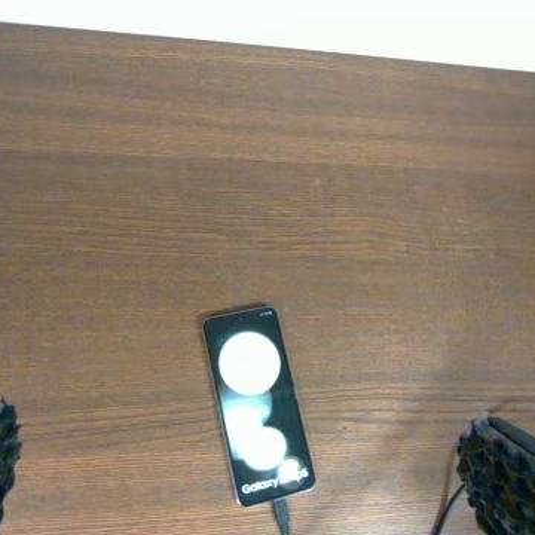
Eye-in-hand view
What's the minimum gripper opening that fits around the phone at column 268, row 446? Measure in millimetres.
Something like 69 mm.
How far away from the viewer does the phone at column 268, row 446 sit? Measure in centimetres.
That's 42.5 cm.
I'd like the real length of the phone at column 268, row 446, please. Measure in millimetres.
Around 165 mm, longest side.
